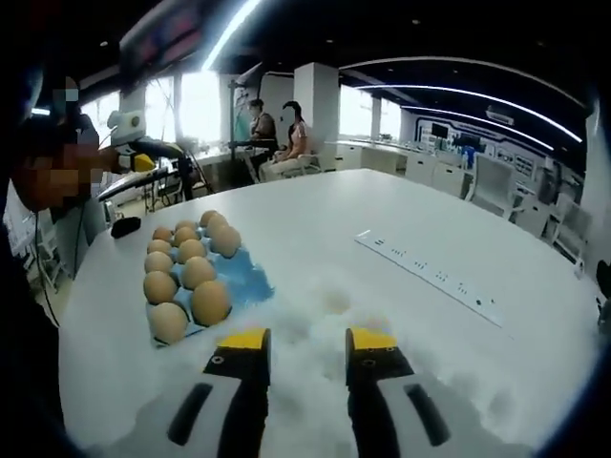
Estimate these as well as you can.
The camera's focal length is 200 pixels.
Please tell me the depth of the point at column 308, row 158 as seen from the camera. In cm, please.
203 cm

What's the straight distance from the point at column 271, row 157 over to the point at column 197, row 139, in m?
1.18 m

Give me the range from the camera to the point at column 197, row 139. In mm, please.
2229 mm

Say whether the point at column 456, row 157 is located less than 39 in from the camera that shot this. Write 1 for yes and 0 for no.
0

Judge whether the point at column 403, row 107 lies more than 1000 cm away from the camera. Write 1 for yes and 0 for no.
0

